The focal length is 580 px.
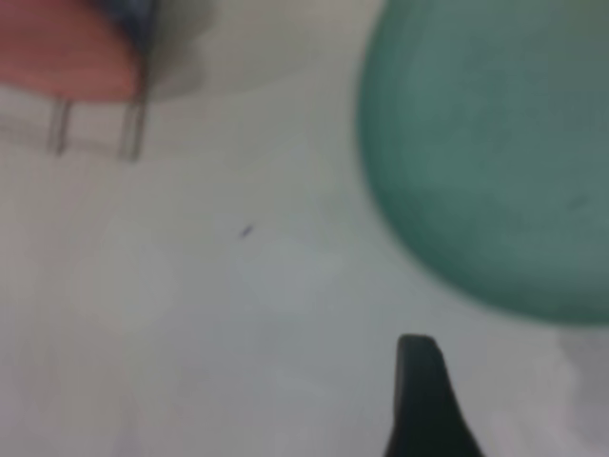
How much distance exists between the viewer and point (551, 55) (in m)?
0.257

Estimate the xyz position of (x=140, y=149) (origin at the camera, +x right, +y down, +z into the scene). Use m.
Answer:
(-0.110, -0.058, 0.401)

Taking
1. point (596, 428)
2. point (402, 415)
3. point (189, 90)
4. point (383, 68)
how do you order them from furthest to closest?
point (189, 90) → point (383, 68) → point (596, 428) → point (402, 415)

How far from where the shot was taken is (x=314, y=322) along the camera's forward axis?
1.025ft

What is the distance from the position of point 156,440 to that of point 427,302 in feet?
0.658

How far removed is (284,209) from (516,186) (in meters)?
0.127

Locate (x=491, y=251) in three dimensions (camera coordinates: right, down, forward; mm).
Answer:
(86, 8, 261)

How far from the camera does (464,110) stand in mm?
276

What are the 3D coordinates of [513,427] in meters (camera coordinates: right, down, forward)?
(0.092, 0.084, 0.252)

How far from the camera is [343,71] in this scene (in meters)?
0.320

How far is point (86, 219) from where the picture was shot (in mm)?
424

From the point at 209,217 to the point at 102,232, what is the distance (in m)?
0.100

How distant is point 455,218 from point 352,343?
83 millimetres

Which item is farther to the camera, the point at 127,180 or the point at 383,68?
the point at 127,180

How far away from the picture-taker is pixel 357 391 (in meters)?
0.294

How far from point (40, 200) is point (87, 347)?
12.7cm

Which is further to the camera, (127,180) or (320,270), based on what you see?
(127,180)

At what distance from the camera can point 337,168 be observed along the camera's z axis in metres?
0.315

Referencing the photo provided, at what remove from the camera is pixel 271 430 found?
0.320m

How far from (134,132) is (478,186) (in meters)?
0.245

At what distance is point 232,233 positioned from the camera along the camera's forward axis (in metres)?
0.350

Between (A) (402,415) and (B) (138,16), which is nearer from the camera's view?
(A) (402,415)

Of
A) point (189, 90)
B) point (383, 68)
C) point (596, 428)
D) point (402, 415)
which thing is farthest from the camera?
point (189, 90)
